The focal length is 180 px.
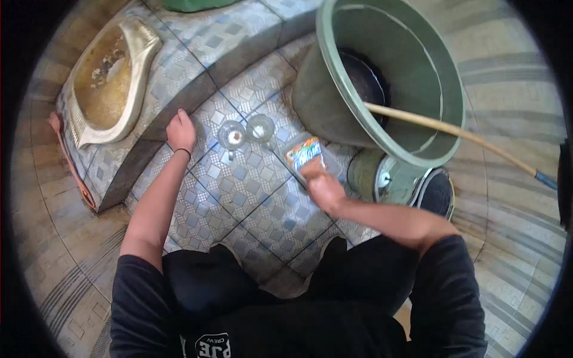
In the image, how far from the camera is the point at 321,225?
687 millimetres

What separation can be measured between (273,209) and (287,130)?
270mm

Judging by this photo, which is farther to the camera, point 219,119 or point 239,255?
point 239,255

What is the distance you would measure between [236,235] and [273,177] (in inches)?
9.75

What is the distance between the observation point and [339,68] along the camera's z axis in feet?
0.638

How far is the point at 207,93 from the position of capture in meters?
0.466

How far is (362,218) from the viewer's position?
0.368 m

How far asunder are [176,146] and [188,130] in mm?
48

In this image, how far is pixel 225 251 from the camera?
1.910 ft

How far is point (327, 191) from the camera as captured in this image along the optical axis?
0.438m

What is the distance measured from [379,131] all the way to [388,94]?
1.437ft

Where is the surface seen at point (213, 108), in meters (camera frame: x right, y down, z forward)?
(-0.252, -0.245, 0.519)

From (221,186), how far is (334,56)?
513mm

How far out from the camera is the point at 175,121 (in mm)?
366

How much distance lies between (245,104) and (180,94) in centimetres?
23.2

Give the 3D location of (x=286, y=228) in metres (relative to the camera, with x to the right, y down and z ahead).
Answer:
(-0.018, 0.159, 0.655)

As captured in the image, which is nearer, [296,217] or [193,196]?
[193,196]

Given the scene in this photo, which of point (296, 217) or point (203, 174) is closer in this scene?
point (203, 174)

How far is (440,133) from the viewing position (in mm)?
340

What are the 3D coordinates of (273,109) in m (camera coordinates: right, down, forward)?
(-0.060, -0.249, 0.567)

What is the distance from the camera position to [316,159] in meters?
0.539
